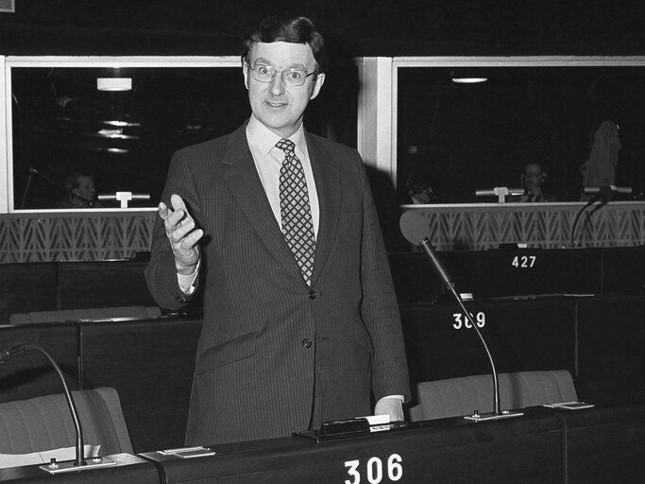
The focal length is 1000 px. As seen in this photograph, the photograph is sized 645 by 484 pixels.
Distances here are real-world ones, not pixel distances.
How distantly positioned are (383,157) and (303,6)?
57.3 inches

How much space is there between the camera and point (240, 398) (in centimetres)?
217

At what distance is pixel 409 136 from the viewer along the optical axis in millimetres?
9968

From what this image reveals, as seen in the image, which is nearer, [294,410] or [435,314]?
[294,410]

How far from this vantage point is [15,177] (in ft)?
24.9

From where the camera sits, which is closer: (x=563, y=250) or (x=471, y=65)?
(x=563, y=250)

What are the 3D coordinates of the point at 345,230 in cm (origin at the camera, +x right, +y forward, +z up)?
(5, 229, 3)

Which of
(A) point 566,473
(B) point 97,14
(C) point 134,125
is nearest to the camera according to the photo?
(A) point 566,473

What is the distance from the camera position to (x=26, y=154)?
8.10 metres

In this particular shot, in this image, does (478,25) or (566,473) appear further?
(478,25)

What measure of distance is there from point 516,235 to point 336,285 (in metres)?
5.99

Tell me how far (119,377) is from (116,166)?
18.8ft

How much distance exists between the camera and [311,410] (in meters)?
2.19

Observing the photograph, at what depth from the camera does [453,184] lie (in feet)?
33.4

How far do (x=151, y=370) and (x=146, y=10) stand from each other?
4.29 metres

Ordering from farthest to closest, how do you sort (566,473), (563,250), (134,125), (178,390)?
(134,125) > (563,250) > (178,390) > (566,473)

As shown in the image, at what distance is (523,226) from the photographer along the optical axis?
26.3 feet

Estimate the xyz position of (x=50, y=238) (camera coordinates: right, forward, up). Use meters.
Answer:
(-1.98, 7.24, 0.02)

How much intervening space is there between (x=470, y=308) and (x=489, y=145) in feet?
22.2

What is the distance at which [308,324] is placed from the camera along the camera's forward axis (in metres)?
2.18

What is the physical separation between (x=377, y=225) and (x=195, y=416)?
63cm

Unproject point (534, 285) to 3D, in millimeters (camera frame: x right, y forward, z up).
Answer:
(1285, 6046, -267)

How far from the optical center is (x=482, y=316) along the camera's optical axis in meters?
3.83
